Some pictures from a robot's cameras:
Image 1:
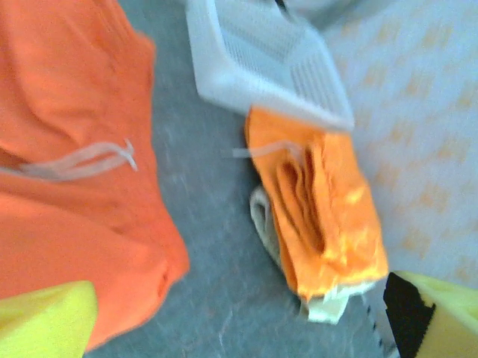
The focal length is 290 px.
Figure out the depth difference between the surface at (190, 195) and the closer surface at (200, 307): 5.4 centimeters
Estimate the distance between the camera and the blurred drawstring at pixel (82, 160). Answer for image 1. 27.9 centimeters
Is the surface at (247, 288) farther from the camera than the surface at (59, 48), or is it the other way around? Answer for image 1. The surface at (247, 288)
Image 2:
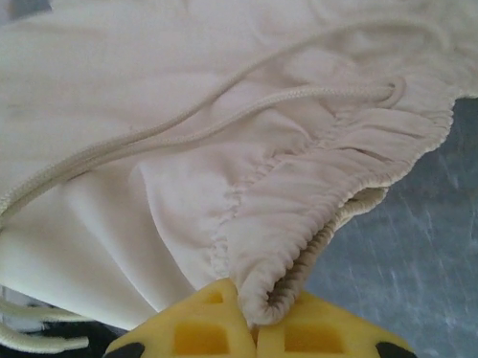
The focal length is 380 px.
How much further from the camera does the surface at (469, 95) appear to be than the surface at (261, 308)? 9.3 centimeters
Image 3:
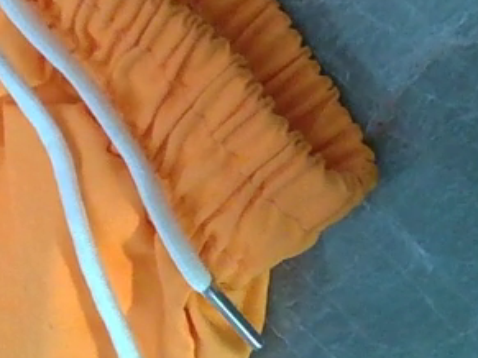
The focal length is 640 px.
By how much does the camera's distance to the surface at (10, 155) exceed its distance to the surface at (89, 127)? 2.2 centimeters
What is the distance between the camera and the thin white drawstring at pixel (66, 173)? 13.8 centimeters
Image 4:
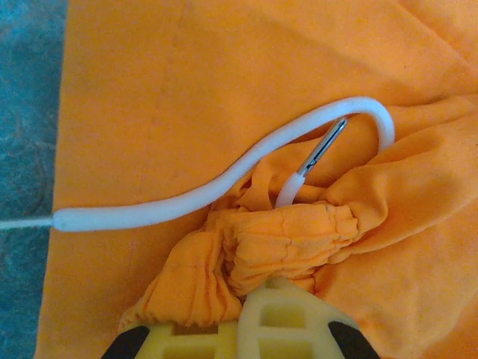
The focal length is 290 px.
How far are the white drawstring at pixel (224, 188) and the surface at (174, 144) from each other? 2.1 centimeters
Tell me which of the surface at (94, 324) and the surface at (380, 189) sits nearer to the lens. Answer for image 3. The surface at (380, 189)
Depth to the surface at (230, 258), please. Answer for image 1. 37.6 centimeters
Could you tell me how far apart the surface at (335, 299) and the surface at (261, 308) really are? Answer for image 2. 18.8 centimeters
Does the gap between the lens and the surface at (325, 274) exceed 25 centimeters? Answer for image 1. Yes
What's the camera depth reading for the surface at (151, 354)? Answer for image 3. 15.3 centimeters
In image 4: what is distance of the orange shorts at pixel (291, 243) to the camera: 8.2 centimeters
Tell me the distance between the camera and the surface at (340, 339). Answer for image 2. 6.9 centimeters
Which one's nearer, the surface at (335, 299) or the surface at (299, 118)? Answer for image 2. The surface at (299, 118)
